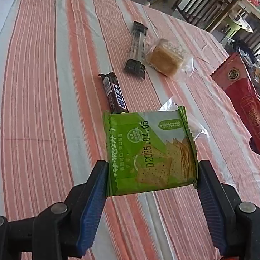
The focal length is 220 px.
[request] Could a parallel gripper set to 0.12 m close around the green cracker packet seen at (150, 151)? (yes/no)
[reply] Yes.
[request] I'm trying to figure out if the striped table seen at (34, 85) or the green cracker packet seen at (150, 151) is closer to the camera. Which?
[reply] The closer one is the green cracker packet.
[request] How far is the dark chocolate bar seen at (116, 95) from me, looking through this camera?
[reply] Close to 0.335 m.
[request] Could you estimate how far the thin dark packet seen at (136, 50) is from the camera?
[reply] 0.459 m, roughly.
